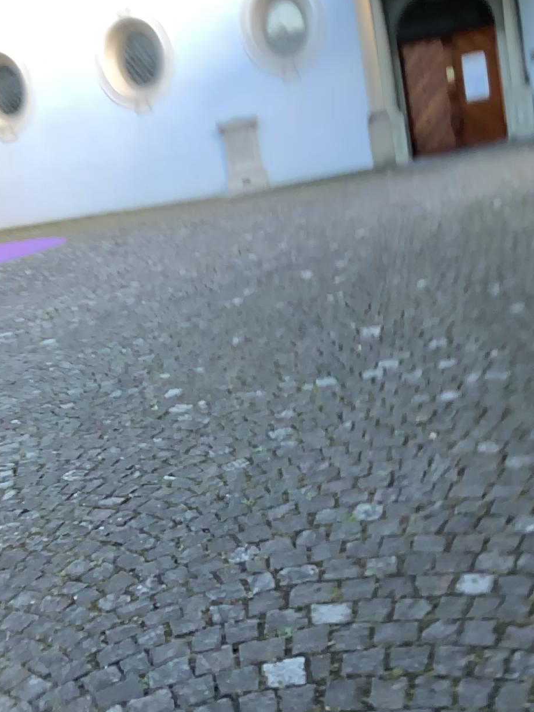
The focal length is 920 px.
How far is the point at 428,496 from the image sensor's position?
9.12 feet

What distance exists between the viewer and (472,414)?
11.0 ft

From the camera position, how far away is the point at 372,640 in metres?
2.13

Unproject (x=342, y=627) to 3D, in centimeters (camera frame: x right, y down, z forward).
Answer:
(18, 65, 221)

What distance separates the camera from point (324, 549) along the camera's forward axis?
2630 mm

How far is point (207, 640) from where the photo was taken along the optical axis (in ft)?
7.60

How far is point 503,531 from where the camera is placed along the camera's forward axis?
2.47 metres

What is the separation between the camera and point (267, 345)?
497 cm

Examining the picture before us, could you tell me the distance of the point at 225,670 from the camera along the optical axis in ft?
7.10

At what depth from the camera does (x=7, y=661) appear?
95.9 inches
